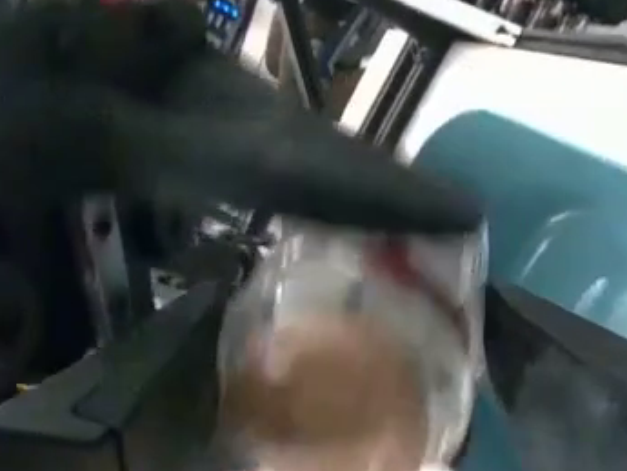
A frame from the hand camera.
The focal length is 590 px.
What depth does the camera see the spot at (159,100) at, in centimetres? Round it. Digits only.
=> 11
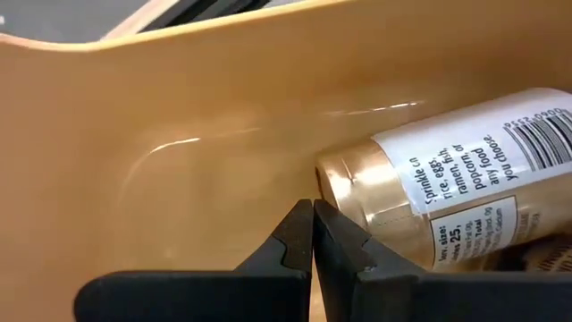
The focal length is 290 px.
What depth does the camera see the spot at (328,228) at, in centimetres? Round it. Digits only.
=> 8
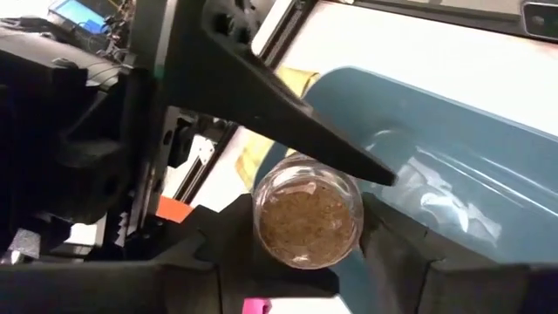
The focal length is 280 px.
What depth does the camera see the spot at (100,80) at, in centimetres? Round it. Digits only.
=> 8
